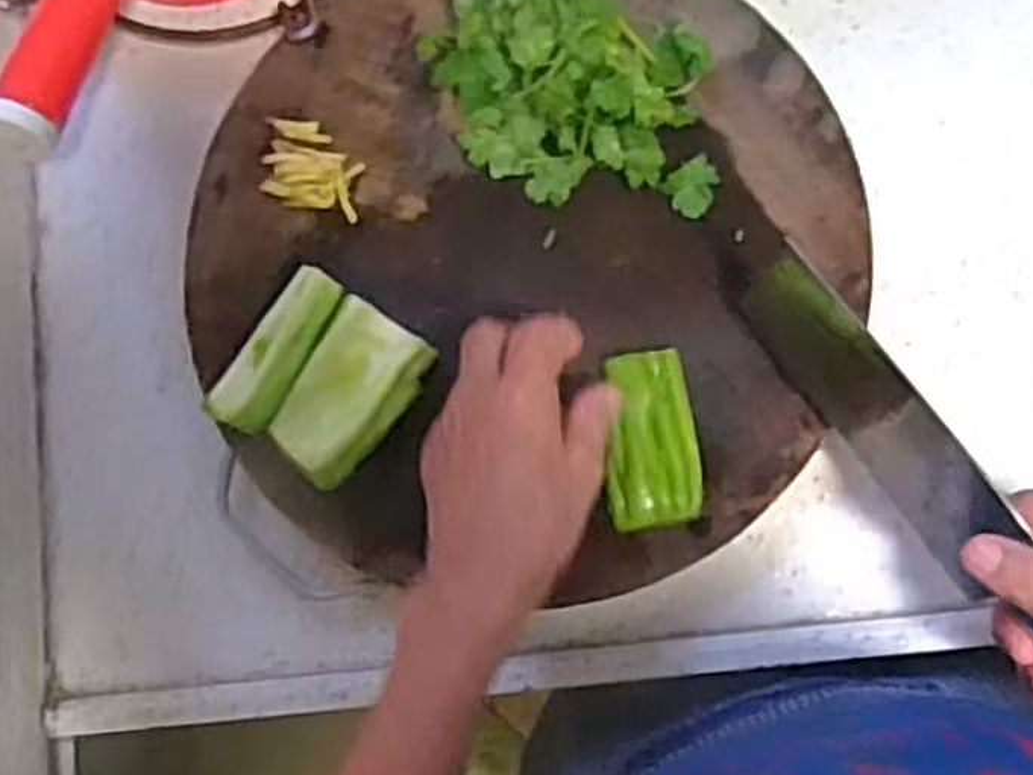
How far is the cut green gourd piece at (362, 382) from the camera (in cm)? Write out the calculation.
Opposite edges: (395, 322), (302, 478)
True span ≈ 8.3 cm
Apparent span = √((395 - 302)² + (478 - 322)²) = 182 px
Focal length ≈ 1120 px
Distance from the camera = focal length × true span / apparent span = 1120 × 8.3 / 182 = 51.1 cm
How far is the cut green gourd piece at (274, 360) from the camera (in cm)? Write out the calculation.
Opposite edges: (330, 278), (223, 429)
True span ≈ 8.4 cm
Apparent span = √((330 - 223)² + (429 - 278)²) = 185 px
Distance from the camera = focal length × true span / apparent span = 1120 × 8.4 / 185 = 50.9 cm
